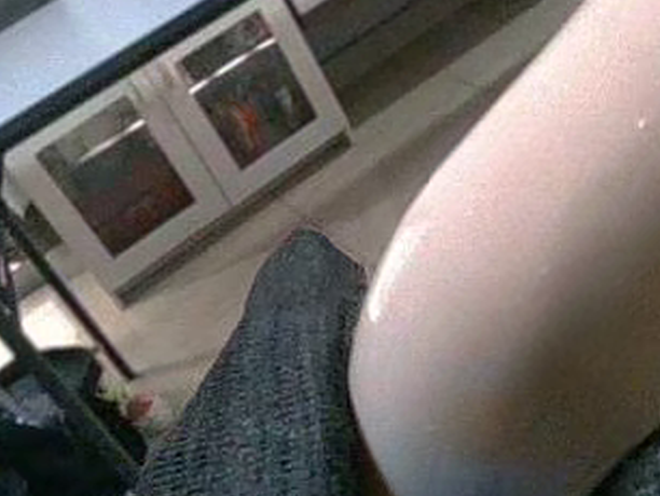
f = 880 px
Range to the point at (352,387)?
7 centimetres.
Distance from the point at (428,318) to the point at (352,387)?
That's roughly 1 centimetre.
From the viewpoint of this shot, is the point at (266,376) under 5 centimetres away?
No
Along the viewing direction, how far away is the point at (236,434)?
I'd say 6 centimetres.
